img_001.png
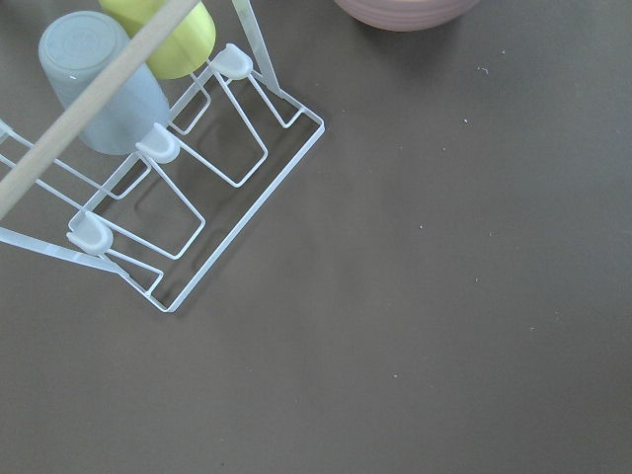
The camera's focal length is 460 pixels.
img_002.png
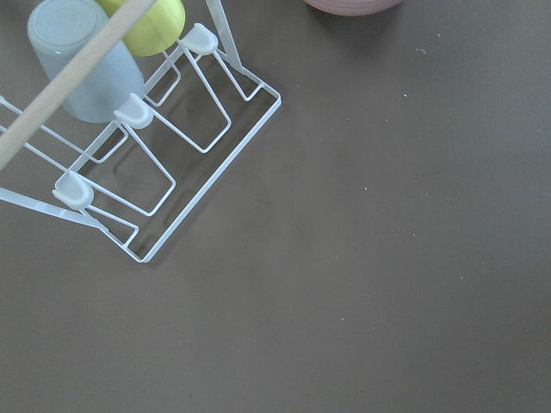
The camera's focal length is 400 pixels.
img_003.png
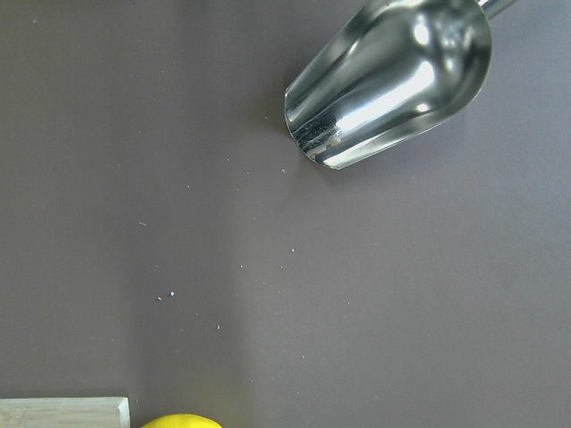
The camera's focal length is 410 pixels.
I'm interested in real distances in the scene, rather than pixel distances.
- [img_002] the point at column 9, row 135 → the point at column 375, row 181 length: 32 cm
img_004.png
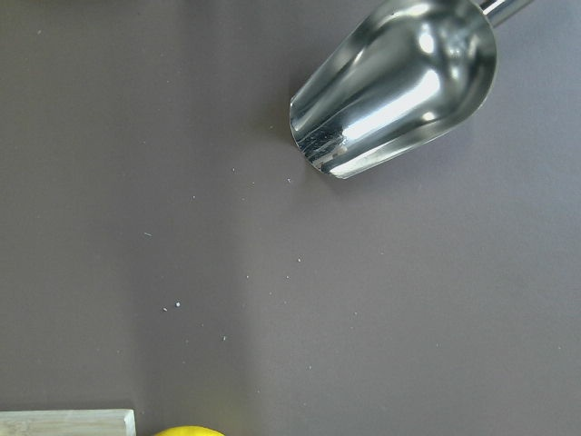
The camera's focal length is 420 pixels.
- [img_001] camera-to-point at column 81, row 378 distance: 42 cm
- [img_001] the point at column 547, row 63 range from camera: 43 cm
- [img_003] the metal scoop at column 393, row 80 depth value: 29 cm
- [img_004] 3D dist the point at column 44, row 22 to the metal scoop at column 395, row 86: 27 cm
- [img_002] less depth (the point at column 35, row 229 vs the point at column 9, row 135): the point at column 9, row 135
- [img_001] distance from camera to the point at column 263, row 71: 42 cm
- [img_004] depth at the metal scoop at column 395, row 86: 30 cm
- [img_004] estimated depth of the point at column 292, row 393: 34 cm
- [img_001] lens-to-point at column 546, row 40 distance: 44 cm
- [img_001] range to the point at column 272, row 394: 40 cm
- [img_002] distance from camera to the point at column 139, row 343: 40 cm
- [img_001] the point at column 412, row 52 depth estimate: 45 cm
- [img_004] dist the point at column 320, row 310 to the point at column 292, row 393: 7 cm
